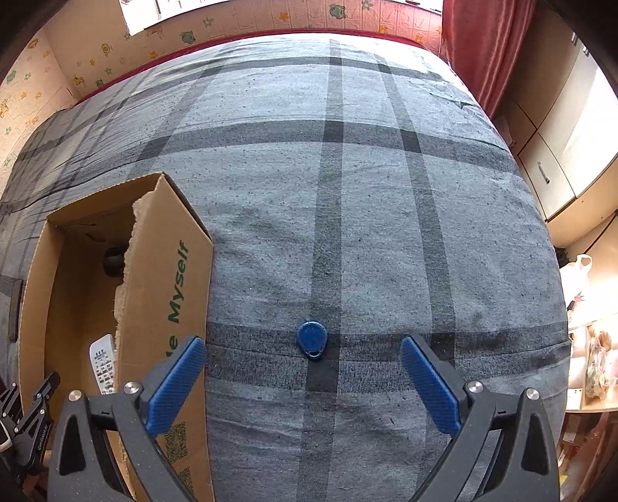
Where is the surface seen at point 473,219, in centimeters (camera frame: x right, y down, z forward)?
(20.9, -6.0, 23.6)

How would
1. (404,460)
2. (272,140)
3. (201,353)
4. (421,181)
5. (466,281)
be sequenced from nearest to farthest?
(201,353), (404,460), (466,281), (421,181), (272,140)

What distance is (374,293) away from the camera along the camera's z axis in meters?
0.21

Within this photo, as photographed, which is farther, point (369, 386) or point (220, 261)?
point (220, 261)

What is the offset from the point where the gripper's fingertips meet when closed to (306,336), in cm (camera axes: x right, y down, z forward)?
(0.0, 2.3, 7.3)

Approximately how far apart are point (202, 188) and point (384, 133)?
26.4cm

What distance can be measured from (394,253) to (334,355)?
115 millimetres

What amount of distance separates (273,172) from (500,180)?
34.1cm

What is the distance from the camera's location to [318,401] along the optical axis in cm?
18.2

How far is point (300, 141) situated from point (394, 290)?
8.89 inches

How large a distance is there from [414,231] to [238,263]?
0.19 m

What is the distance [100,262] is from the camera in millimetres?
240

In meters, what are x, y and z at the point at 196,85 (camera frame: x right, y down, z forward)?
(-0.251, -0.421, 0.385)

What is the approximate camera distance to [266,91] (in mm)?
350

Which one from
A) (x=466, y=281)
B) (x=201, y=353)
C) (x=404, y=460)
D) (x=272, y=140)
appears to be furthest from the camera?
(x=272, y=140)

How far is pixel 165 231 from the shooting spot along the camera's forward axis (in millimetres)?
149

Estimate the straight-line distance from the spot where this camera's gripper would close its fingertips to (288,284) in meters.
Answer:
0.09

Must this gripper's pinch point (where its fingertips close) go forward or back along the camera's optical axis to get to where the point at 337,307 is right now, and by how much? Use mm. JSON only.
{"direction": "forward", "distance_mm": 81}

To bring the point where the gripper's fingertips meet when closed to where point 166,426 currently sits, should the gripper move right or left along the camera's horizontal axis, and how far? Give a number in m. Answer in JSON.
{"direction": "left", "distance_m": 0.051}

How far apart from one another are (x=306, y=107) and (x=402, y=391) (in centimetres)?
40.5

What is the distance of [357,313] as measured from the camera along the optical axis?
0.681 ft

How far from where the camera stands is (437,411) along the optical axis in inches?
2.67

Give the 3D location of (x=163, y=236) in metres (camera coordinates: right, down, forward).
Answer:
(-0.100, -0.023, 0.147)

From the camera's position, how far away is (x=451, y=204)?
0.808 ft

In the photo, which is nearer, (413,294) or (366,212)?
(413,294)

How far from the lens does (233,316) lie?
213mm

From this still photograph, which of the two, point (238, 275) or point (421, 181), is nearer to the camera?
point (238, 275)
